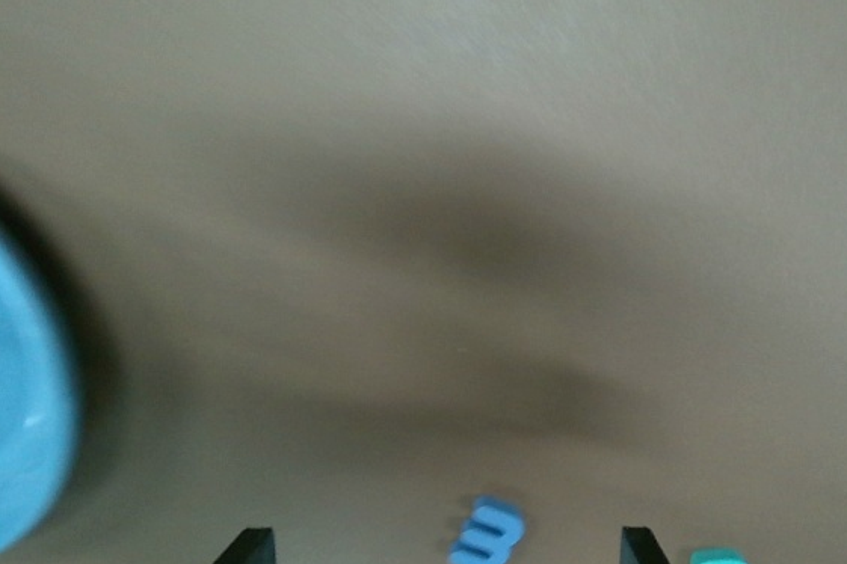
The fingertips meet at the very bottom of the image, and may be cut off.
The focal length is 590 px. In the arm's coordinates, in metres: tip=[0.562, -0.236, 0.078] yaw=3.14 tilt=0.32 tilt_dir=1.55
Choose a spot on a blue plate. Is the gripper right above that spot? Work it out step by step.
Blue plate: at (36, 371)
Where the gripper would land: (461, 393)
Error right in the picture ≈ -0.158 m
Error up in the picture ≈ 0.021 m
Picture right, in the arm's axes = (cos(yaw), sin(yaw)) = (cos(3.14), sin(3.14)) = (-1.000, 0.002)
Picture up, in the arm's axes = (-sin(yaw), cos(yaw)) = (-0.002, -1.000)
Move = error right × picture right + error up × picture up = -0.158 × (-1.000, 0.002) + 0.021 × (-0.002, -1.000) = (0.158, -0.021) m
New position = tip + move = (0.562, -0.236) + (0.158, -0.021) = (0.720, -0.257) m
Length of the move = √(0.158² + (-0.021)²) = 0.159 m
Lined up (within 0.02 m)? 0.159 ≥ 0.02, so no
